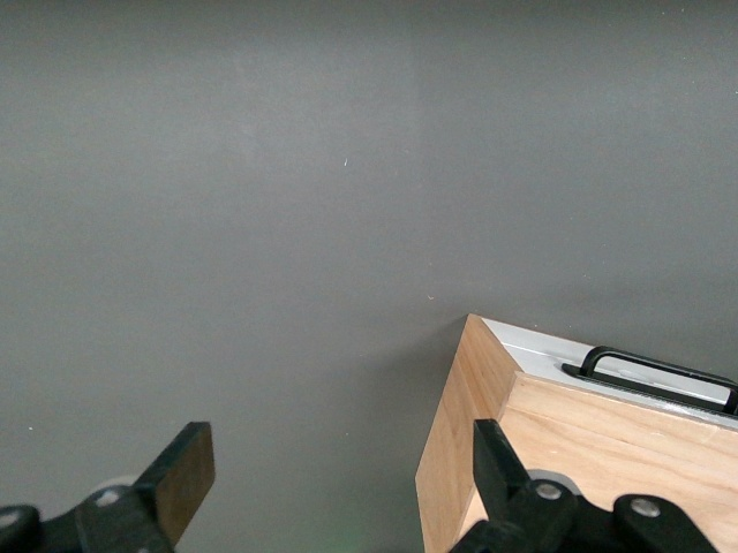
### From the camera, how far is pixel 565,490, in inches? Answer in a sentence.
It's roughly 4.2 inches from the lens.

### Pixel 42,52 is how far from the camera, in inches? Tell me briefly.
Depth: 21.3 inches.

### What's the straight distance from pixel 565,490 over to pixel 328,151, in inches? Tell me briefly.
About 20.2 inches, straight-line.

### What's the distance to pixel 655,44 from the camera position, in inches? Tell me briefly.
About 21.0 inches.

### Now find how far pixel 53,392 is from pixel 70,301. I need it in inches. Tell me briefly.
Roughly 5.5 inches.

